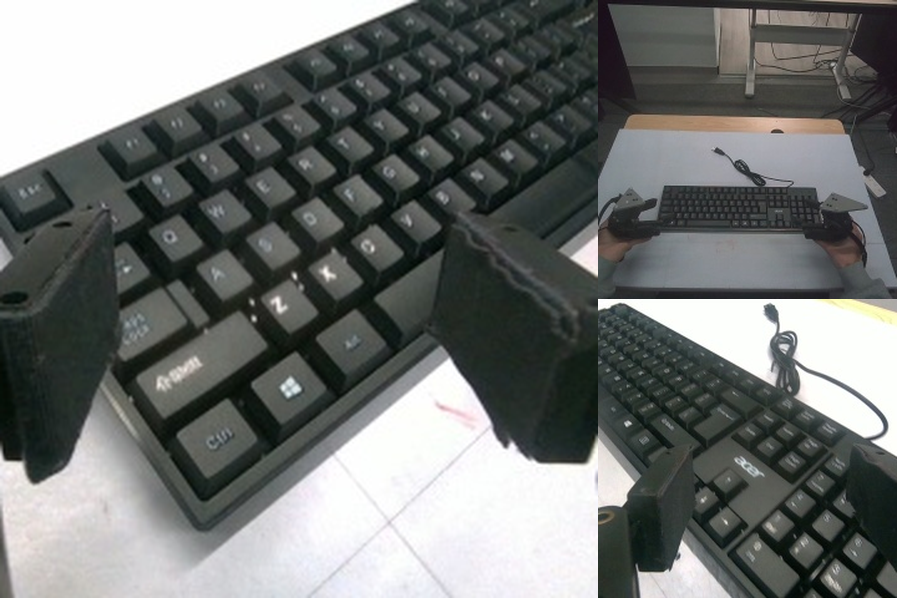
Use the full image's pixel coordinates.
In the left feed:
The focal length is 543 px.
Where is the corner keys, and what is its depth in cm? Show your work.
Location: (223, 362)
Endpoints: (144, 403), (256, 332)
Size in pixels = √((256 - 144)² + (403 - 332)²) = 133 px
Real size ≈ 3.6 cm
Distance = focal length × real size / size in pixels = 543 × 3.6 / 133 = 14.7 cm
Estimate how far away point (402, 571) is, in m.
0.14
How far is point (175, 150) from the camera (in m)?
0.19
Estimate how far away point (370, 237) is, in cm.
17.5
